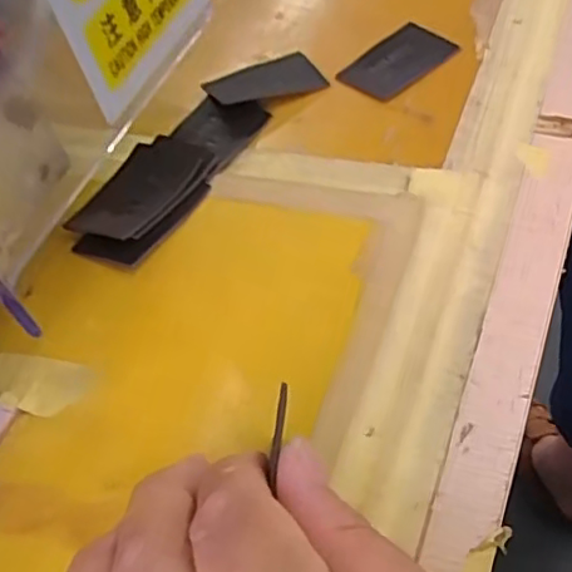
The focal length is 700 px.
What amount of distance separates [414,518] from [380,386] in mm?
51

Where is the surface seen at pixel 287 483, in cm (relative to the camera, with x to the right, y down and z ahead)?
(0.0, 5.3, 18.3)

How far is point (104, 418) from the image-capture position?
260 millimetres

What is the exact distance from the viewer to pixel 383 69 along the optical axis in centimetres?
37.1

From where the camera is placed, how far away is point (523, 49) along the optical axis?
14.35 inches

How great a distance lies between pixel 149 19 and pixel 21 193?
0.08m

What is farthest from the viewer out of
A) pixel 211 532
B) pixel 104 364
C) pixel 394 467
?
pixel 104 364

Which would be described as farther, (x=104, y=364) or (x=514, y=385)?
(x=104, y=364)

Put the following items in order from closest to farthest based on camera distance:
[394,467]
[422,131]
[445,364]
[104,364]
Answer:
[394,467]
[445,364]
[104,364]
[422,131]

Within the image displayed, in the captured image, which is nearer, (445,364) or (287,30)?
(445,364)

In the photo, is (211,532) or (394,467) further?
(394,467)

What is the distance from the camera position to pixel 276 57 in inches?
15.65

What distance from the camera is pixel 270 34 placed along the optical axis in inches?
16.25

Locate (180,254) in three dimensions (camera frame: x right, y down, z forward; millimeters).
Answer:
(-41, -10, 303)

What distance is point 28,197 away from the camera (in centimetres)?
29.6

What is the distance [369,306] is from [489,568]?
0.11 m

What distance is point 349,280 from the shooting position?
27.9 centimetres

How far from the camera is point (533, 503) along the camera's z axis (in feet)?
3.09

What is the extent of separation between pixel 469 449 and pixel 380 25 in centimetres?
24.9

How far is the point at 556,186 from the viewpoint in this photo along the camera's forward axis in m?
0.30

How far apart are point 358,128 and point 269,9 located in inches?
4.77

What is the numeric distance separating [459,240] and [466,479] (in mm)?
107

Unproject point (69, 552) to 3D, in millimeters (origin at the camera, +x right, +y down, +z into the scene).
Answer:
(-68, 85, 224)
